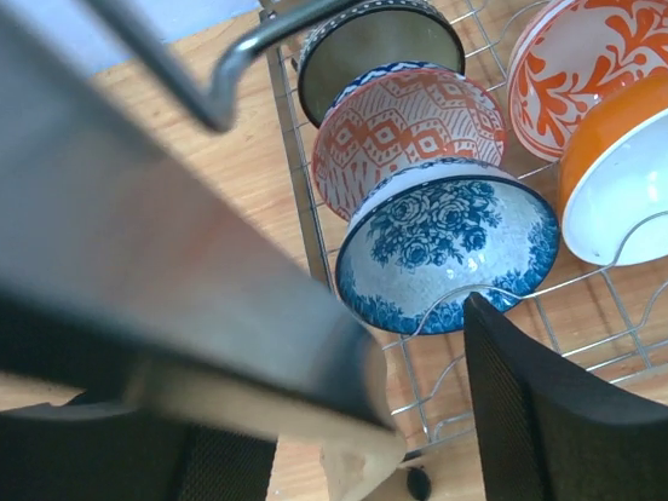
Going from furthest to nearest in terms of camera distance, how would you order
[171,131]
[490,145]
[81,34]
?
[81,34]
[171,131]
[490,145]

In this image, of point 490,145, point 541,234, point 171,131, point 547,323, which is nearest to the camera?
point 541,234

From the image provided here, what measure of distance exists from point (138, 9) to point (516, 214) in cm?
47.0

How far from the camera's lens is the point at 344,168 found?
298mm

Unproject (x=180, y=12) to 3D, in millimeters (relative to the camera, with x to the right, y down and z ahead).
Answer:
(-159, -251, 563)

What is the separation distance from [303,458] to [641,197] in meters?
0.266

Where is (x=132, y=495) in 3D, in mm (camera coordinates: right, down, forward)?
(-23, 29, 65)

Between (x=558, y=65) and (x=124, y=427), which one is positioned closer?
(x=124, y=427)

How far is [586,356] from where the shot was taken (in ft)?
1.007

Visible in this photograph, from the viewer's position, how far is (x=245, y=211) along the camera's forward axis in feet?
1.501

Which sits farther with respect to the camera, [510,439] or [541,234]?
[541,234]

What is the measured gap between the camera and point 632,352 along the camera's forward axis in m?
0.296

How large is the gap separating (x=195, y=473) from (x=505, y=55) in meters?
0.422

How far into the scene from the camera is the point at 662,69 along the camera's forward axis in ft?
0.948

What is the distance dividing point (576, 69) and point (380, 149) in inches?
5.76

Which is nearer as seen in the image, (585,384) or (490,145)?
(585,384)

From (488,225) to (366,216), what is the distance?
0.092m

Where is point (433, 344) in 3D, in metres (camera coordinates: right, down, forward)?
(0.068, 0.063, 0.348)

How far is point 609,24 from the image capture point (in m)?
0.294

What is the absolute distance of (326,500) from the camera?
0.337 metres

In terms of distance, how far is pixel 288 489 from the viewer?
13.77 inches

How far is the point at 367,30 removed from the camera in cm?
30.9

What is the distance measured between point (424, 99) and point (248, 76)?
29.8 cm
